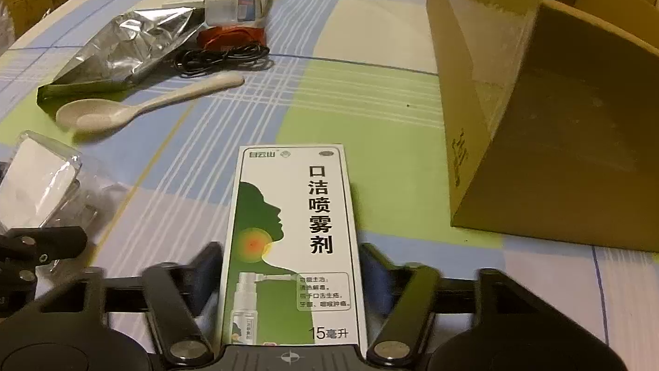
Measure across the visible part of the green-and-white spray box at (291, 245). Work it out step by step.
Physical size ≈ 4.9 cm
Edges: (226, 243), (357, 247)
Size in the image = sqrt((357 - 226)^2 + (247 - 243)^2) = 131 px
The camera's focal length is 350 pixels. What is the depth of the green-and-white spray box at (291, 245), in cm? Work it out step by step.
Depth = focal length * physical size / size in the image = 350 * 4.9 / 131 = 13.1 cm
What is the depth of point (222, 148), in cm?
22.5
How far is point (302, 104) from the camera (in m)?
0.254
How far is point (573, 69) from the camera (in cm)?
9.3
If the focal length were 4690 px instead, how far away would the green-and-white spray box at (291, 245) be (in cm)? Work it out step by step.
Depth = focal length * physical size / size in the image = 4690 * 4.9 / 131 = 175.4 cm
